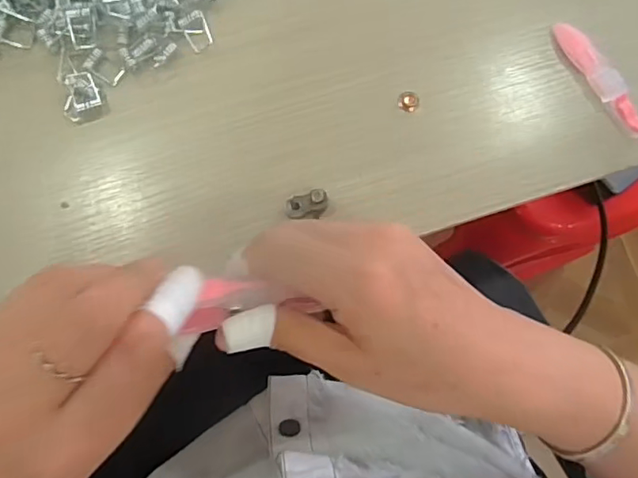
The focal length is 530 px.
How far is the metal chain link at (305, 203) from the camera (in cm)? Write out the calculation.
Edge pixels: (285, 203), (329, 203)
True span: about 2.4 cm
Span in pixels = 329 - 285 = 44 px
Depth = focal length * true span / span in pixels = 530 * 2.4 / 44 = 28.9 cm
